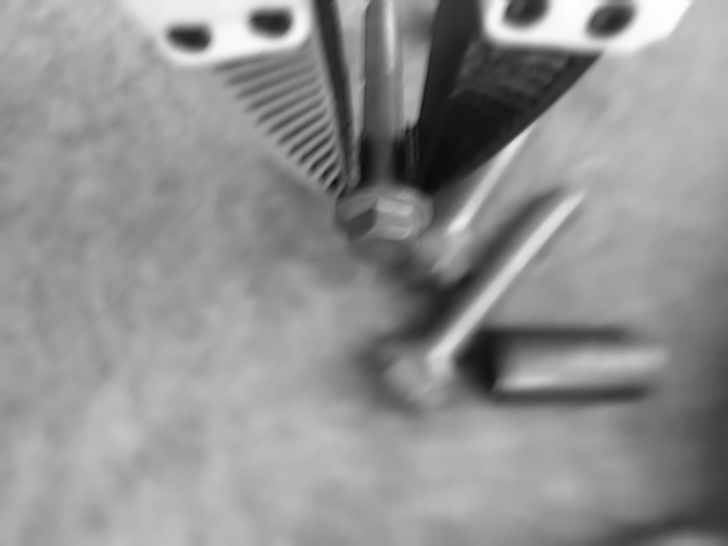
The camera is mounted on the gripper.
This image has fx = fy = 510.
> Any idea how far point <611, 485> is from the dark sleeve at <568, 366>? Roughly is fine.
3cm
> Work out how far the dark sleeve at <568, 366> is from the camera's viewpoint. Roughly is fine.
12cm
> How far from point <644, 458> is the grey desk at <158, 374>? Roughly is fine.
12cm
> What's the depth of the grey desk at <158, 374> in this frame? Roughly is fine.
12cm
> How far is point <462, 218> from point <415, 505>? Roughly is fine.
7cm
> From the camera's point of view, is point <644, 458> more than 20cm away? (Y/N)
N
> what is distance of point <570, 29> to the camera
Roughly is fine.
7cm
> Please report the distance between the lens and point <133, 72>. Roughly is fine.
14cm
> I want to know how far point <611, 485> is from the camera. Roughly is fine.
12cm
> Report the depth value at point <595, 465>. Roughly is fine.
12cm
